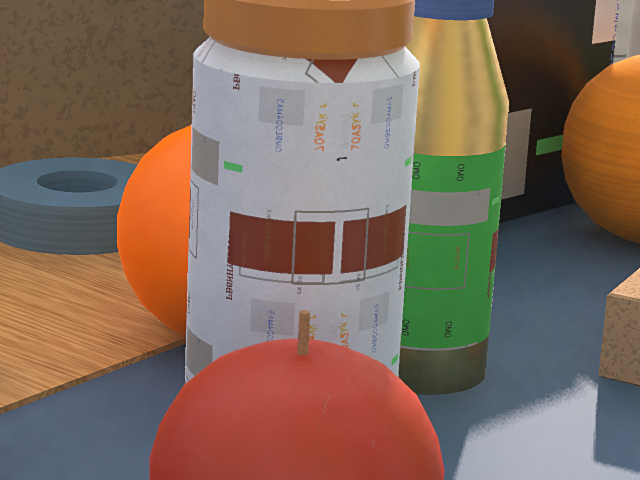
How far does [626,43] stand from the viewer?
891 mm

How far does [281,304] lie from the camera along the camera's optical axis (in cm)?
43.4

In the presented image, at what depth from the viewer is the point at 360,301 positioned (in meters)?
0.439

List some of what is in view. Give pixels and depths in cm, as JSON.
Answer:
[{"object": "jar", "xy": [300, 175], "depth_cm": 42.3}]

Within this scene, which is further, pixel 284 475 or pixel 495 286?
pixel 495 286

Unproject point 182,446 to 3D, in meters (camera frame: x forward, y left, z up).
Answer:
(0.370, 0.031, -0.046)

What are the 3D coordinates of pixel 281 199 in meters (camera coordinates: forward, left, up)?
(0.425, 0.010, 0.010)

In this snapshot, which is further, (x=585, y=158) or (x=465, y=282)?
(x=585, y=158)

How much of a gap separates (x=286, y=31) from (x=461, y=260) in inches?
4.96

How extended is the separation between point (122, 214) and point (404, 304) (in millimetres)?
96

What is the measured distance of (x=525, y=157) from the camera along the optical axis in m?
0.700

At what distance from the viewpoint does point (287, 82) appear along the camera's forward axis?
0.416 meters

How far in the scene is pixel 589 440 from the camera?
498mm

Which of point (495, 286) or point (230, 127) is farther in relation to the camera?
point (495, 286)

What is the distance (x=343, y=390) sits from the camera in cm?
36.9

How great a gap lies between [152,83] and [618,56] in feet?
0.879

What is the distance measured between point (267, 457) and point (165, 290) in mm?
172

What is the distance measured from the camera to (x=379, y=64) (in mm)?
425
